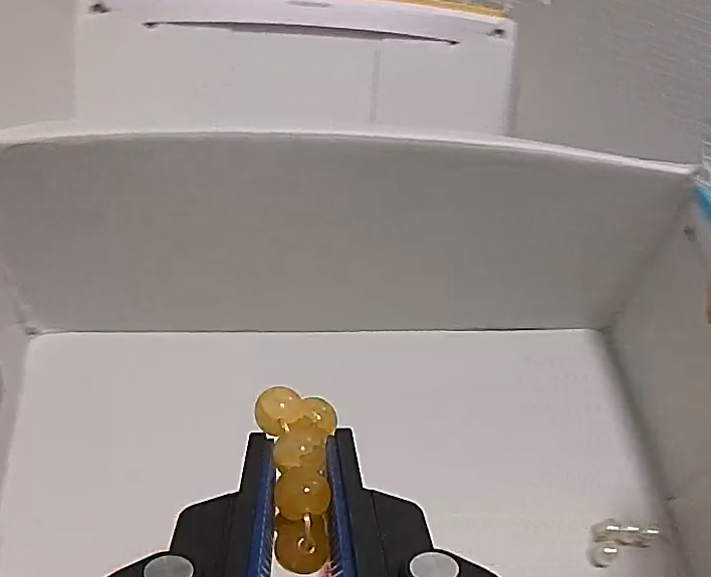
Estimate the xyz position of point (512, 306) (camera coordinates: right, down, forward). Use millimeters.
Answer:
(84, 9, 324)

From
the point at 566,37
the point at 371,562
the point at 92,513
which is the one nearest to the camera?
the point at 371,562

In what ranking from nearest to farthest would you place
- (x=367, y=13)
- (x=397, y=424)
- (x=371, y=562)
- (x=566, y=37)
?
1. (x=371, y=562)
2. (x=397, y=424)
3. (x=566, y=37)
4. (x=367, y=13)

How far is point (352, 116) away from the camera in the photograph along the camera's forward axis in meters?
0.454

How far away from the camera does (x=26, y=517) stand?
0.736ft

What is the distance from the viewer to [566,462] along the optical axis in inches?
11.36

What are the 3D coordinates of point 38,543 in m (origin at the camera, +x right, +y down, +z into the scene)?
(-0.131, 0.107, 0.218)

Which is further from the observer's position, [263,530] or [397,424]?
[397,424]

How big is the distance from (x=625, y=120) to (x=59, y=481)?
355 mm

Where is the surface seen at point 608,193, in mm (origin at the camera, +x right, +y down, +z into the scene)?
(119, -45, 272)

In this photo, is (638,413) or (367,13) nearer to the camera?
(638,413)

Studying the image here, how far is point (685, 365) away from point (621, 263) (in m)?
0.065

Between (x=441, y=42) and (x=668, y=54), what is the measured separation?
207mm

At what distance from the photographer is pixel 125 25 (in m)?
0.402

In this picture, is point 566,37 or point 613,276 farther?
point 566,37

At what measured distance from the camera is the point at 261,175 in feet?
0.785

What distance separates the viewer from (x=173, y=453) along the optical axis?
259mm

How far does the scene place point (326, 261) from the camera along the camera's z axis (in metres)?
0.280

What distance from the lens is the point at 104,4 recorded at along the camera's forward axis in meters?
0.395

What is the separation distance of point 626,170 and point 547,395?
0.125 m

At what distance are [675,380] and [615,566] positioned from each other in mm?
98

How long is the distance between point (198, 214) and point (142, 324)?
3.08 inches

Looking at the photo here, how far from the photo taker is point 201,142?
22.4 centimetres
